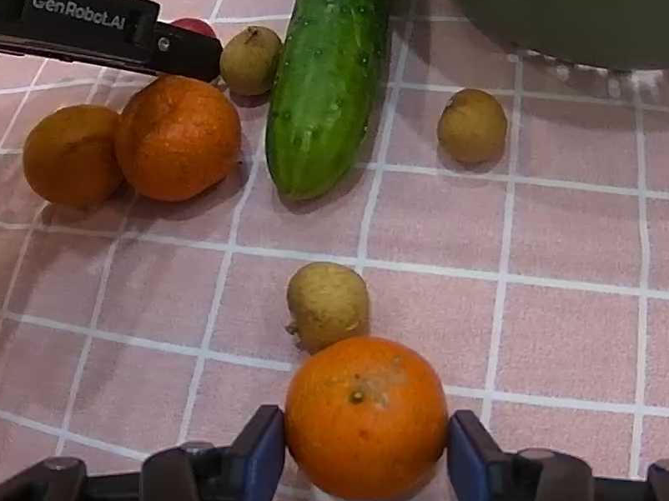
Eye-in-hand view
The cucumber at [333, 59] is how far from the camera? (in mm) 206
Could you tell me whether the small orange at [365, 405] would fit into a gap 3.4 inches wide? Yes
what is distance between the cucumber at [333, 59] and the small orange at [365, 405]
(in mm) 127
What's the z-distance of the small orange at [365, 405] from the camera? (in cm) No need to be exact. 13
